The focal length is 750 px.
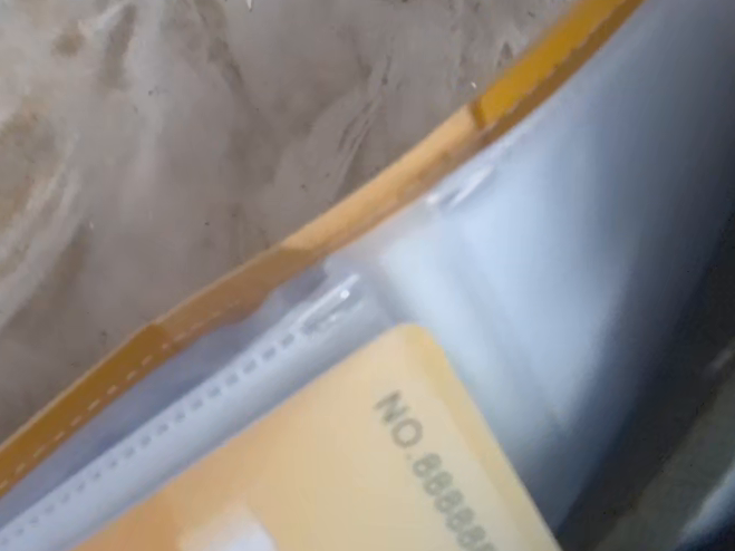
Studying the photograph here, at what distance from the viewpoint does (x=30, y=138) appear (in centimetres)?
11.2

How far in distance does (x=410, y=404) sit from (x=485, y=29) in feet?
0.569

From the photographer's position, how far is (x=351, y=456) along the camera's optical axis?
0.077m

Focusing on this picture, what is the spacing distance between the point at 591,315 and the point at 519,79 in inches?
0.99

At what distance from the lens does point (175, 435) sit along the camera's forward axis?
7.5 centimetres

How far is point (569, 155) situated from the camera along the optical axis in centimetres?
9.4

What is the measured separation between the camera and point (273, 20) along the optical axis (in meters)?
0.167

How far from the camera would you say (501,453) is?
0.081 meters

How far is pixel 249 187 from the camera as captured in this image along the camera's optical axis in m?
0.146

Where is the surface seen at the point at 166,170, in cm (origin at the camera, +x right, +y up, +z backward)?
(-3.5, 1.7, -13.2)

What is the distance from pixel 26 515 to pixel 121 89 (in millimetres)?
79

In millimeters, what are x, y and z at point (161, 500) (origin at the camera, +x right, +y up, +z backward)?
(-21, -21, -74)

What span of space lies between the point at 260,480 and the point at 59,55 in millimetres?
80

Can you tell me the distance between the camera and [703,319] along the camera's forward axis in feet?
0.322

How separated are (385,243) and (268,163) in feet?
0.248

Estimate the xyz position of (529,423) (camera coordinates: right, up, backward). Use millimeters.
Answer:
(16, -16, -90)

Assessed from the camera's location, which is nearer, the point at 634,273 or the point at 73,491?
the point at 73,491

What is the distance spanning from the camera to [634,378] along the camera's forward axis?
0.324ft
